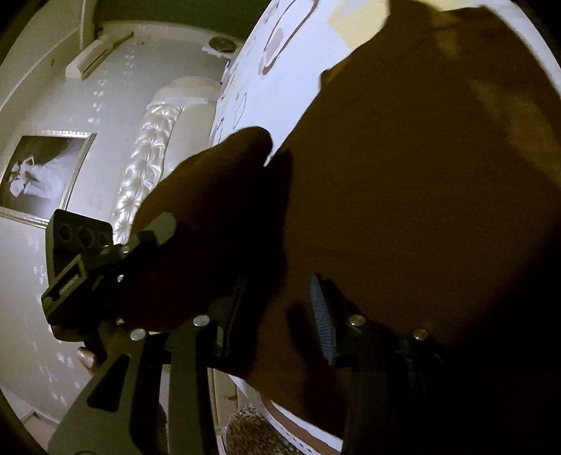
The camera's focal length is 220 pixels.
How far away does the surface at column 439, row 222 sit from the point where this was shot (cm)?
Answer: That's 6.8 cm.
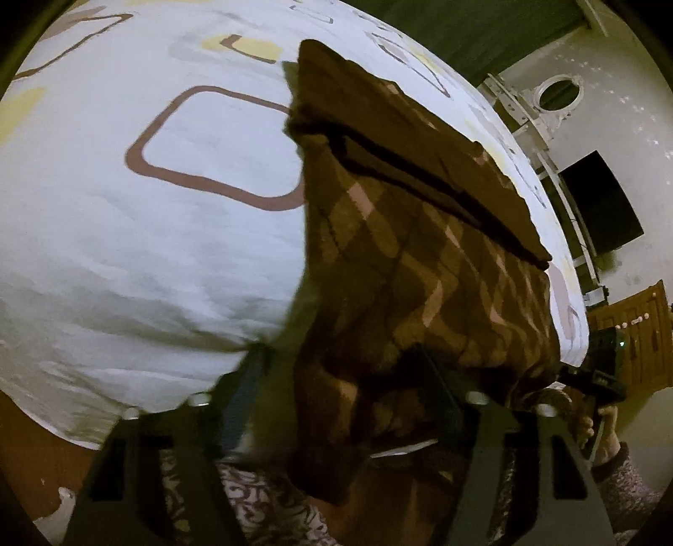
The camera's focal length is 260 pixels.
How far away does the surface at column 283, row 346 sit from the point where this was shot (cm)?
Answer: That's 10.1 cm.
